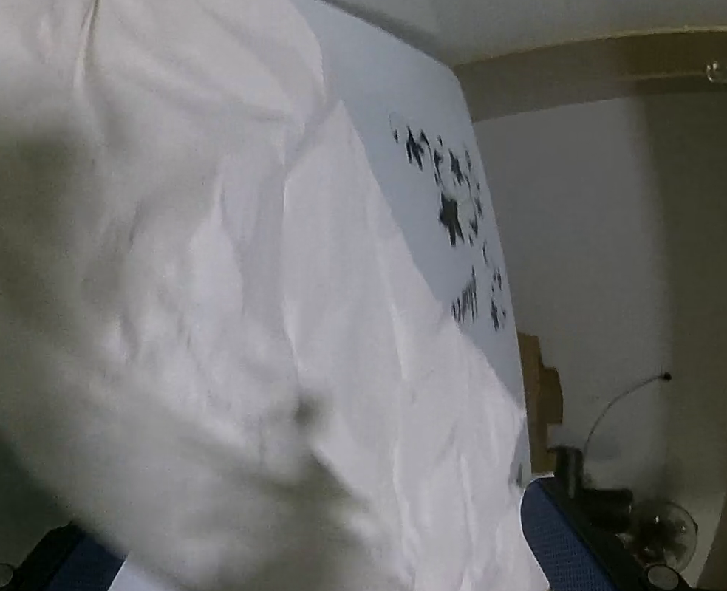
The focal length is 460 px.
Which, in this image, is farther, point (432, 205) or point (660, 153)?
point (660, 153)

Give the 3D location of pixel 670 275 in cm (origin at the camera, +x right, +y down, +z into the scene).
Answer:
(120.7, -11.4, 148.9)

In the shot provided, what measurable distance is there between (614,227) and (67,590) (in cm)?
184.6

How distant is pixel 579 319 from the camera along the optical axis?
1709mm

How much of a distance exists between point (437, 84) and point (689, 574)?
8.924 feet

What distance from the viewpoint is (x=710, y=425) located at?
1.506m

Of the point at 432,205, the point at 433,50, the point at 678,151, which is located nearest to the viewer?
the point at 432,205

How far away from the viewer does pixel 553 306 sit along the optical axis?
175.0 centimetres

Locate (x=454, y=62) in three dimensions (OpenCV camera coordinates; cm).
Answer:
(14.2, -36.2, 62.7)

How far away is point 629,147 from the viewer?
144.3 centimetres

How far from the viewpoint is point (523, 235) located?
1.734 metres

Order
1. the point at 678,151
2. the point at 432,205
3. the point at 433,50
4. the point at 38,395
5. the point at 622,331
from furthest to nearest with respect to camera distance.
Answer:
the point at 622,331, the point at 678,151, the point at 433,50, the point at 432,205, the point at 38,395

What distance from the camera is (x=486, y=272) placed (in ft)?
1.804

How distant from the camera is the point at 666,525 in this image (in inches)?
56.03

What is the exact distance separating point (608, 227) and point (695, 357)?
66.4 cm

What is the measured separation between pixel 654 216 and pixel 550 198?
43.0 cm

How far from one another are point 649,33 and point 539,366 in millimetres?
1282

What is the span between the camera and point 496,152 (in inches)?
66.83

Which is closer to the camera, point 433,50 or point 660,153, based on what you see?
point 433,50

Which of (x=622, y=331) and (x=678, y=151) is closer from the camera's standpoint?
(x=678, y=151)

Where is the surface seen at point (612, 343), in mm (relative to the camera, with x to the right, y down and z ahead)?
(1032, 173, 1666)

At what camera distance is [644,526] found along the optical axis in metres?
1.483

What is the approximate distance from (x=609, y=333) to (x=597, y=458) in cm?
61.2
